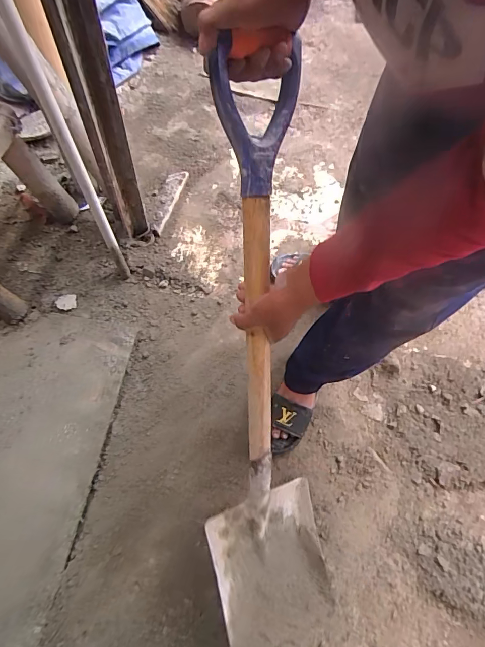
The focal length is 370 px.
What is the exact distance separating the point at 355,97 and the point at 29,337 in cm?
134.9

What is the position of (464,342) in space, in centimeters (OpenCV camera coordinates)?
(59.7, 5.3, 102.7)

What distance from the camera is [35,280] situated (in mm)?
986

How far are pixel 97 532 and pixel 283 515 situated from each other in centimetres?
41.4

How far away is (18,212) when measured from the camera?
3.499 feet

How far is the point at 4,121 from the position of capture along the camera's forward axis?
0.792m

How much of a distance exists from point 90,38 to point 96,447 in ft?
2.605

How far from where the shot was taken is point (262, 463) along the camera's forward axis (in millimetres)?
616

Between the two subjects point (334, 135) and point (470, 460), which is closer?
point (470, 460)

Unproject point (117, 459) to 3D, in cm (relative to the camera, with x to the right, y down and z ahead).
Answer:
(-30.1, 32.5, 85.1)

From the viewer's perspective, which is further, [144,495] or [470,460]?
[470,460]

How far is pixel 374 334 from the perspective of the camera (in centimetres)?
63.5

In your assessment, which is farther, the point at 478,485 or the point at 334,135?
the point at 334,135

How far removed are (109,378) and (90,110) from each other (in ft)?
1.889

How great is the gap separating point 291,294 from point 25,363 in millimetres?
747

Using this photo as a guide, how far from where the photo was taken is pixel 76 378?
2.926ft

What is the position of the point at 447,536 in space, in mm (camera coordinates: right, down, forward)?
(468, 489, 845)

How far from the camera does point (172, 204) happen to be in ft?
3.658

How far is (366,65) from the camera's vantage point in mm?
1449

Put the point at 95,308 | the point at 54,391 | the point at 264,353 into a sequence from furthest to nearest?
the point at 95,308, the point at 54,391, the point at 264,353

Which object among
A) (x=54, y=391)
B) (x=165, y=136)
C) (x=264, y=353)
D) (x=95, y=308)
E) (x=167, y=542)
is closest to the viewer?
(x=264, y=353)

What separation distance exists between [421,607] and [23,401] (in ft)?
3.292

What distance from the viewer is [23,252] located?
39.90 inches
